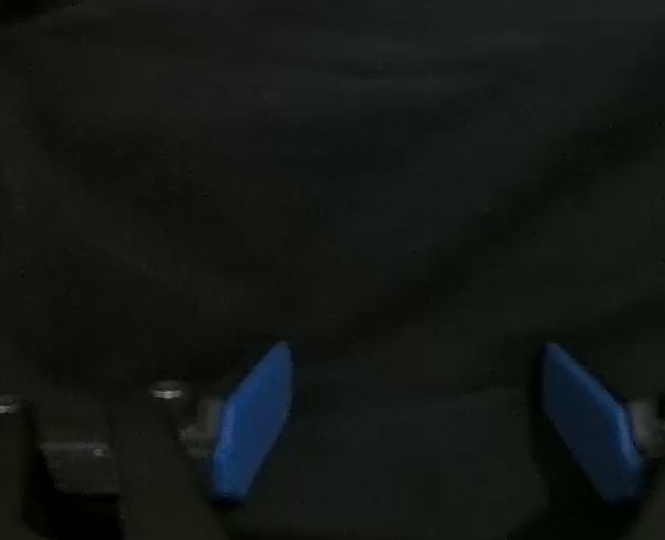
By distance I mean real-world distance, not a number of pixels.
From the spot at (252, 49) to the spot at (362, 224) it is 5 cm.
The distance between the camera and the spot at (252, 49) comes out to 18 cm.
From the lens, the spot at (468, 207) is about 16 cm away.
Between the spot at (489, 29) and the spot at (352, 233), the lens is nearest to the spot at (352, 233).
By my estimate, the spot at (373, 146) is 16 cm from the camera.
The camera sees the spot at (555, 153) at a depth of 16 cm.
